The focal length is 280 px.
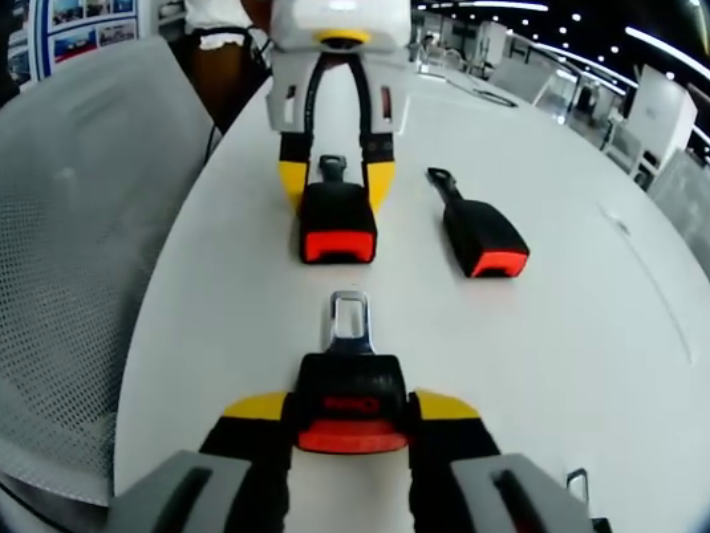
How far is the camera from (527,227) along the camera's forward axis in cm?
24.5

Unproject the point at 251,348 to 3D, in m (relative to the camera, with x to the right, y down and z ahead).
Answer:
(-0.056, 0.045, 0.142)

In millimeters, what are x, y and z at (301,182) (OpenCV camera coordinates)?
(-39, -63, 200)

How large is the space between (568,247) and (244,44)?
117.4 cm

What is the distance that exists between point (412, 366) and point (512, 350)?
0.230ft

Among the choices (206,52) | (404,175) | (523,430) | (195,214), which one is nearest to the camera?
(523,430)

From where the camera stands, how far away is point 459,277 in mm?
190

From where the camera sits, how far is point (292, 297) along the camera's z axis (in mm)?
168

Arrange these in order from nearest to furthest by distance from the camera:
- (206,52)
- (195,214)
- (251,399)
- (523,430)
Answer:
1. (251,399)
2. (523,430)
3. (195,214)
4. (206,52)

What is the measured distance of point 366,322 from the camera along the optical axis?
0.154 meters

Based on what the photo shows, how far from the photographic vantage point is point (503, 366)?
14.5 centimetres

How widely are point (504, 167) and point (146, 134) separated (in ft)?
1.456

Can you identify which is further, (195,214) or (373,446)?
(195,214)

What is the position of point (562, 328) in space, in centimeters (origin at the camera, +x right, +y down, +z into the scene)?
(15.6, 4.5, 16.5)

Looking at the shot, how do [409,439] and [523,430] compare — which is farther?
[523,430]

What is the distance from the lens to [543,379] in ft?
0.453

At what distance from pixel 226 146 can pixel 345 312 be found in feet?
0.942

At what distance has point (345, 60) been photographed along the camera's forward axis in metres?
0.159

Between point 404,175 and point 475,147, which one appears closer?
point 404,175

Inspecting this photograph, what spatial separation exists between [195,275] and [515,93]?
1656 millimetres

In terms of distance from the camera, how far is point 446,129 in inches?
16.41

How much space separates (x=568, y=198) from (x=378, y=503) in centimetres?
42.8

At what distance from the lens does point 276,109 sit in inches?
6.64
